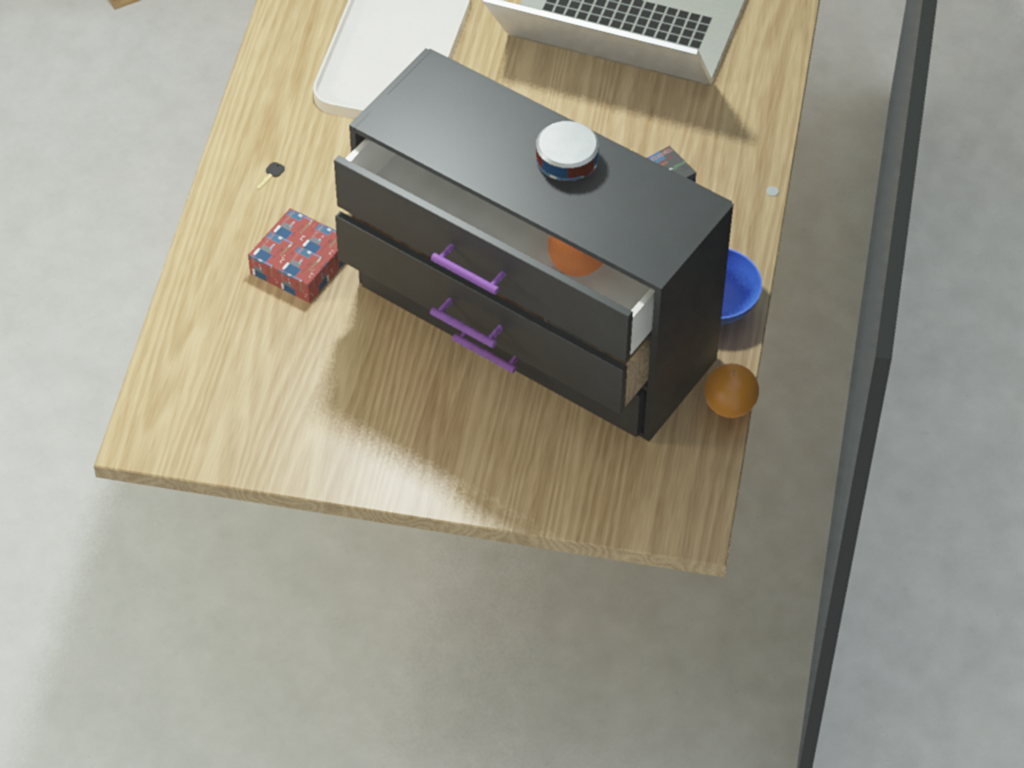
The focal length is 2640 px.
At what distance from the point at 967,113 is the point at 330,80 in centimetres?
143.6

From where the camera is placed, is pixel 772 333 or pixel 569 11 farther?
pixel 772 333

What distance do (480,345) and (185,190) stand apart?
4.114 ft

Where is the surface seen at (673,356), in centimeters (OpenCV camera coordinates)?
(22.3, -3.8, 365.1)

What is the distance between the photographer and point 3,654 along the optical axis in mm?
4283

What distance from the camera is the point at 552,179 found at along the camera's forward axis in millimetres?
3587

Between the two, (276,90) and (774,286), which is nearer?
(276,90)

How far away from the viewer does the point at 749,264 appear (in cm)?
388.4

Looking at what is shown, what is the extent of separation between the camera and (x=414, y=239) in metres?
3.638

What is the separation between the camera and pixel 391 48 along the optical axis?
13.795ft

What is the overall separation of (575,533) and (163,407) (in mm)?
623

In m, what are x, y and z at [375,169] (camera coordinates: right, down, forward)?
(-0.192, -0.302, 3.725)

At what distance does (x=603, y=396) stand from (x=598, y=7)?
0.890 meters

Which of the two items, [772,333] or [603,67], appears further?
[772,333]

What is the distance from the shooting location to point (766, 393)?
461.3 cm

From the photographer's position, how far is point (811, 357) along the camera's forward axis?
4.662 meters

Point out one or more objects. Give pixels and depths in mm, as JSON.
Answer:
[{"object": "key", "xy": [272, 172], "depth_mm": 4043}, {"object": "can", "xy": [567, 151], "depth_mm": 3571}]

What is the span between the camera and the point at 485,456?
12.219 feet
